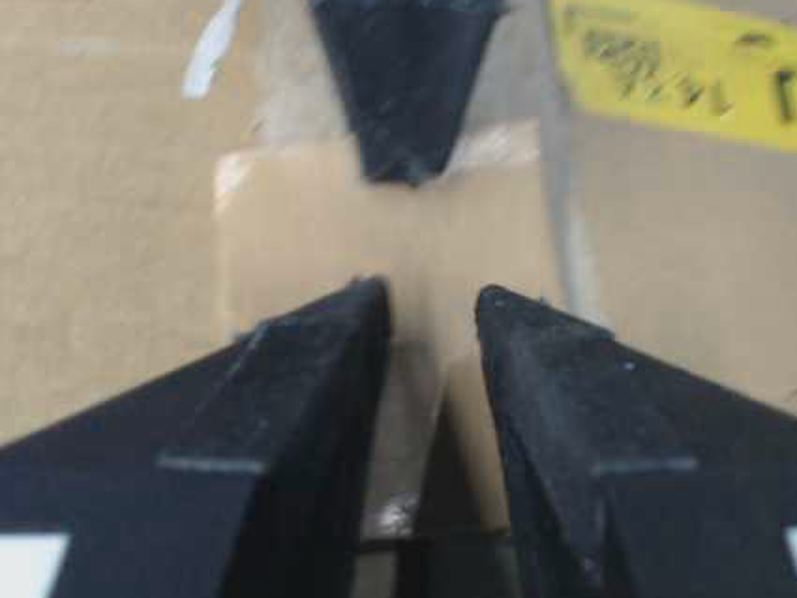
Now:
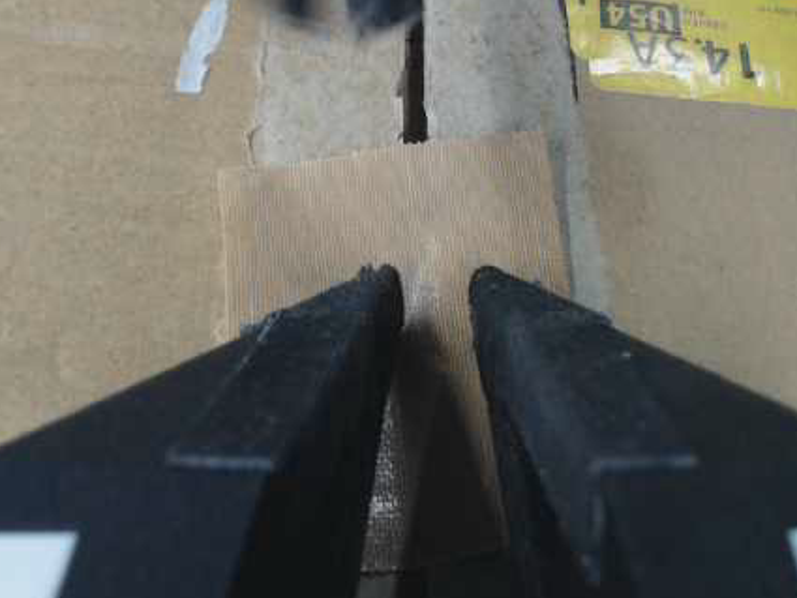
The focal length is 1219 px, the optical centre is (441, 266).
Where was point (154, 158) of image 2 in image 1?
[166, 159]
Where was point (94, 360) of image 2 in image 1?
[106, 340]
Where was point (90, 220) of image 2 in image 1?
[104, 213]
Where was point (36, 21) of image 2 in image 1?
[55, 32]
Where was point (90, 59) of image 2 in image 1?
[106, 68]
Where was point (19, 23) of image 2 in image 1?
[38, 33]
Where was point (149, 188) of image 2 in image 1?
[160, 186]
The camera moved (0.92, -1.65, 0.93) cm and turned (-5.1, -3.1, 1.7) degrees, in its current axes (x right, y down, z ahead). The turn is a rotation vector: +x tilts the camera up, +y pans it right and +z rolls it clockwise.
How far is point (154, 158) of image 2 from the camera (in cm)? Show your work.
Same point in image 1: (166, 159)
Lens distortion: small
Corrected for the turn = (166, 159) rotated by (5.1, 3.1, -1.7) degrees = (227, 58)
Shift in y = 58 - 158 = -100 px
Pixels from centre = 58 - 266 = -208 px
Depth = (focal length × move down - pixels from centre × move ahead) / shift = (1219 × (-1.65) - (-208) × 0.93) / (-100) = (-2011.35 - (-193.44)) / (-100) = -1817.91 / (-100) = 18.2 cm
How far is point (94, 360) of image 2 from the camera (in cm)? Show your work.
Same point in image 1: (106, 340)
Lens distortion: small
Corrected for the turn = (106, 340) rotated by (5.1, 3.1, -1.7) degrees = (177, 240)
Shift in y = 240 - 360 = -120 px
Pixels from centre = 240 - 266 = -26 px
Depth = (focal length × move down - pixels from centre × move ahead) / shift = (1219 × (-1.65) - (-26) × 0.93) / (-120) = (-2011.35 - (-24.18)) / (-120) = -1987.17 / (-120) = 16.6 cm
